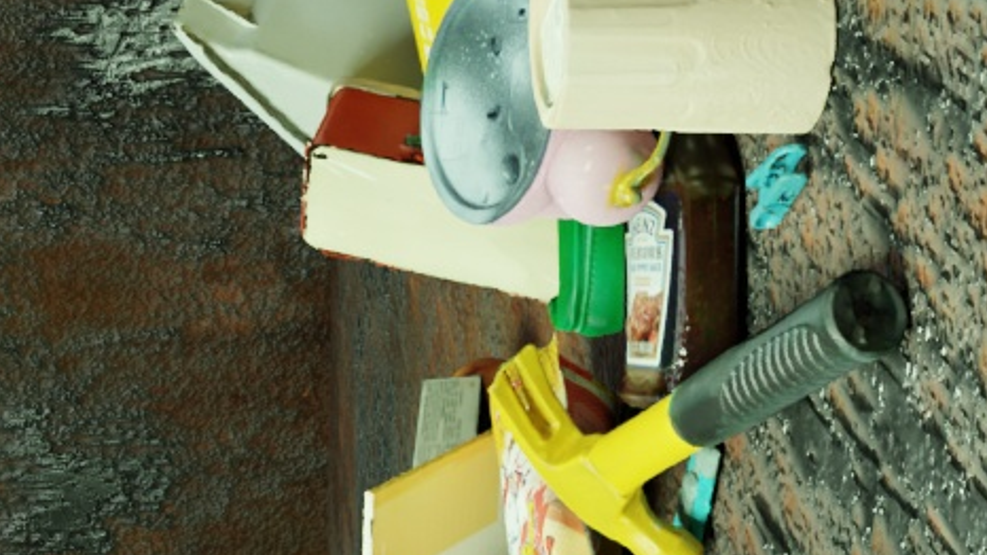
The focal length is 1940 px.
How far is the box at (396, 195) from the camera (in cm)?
108.2
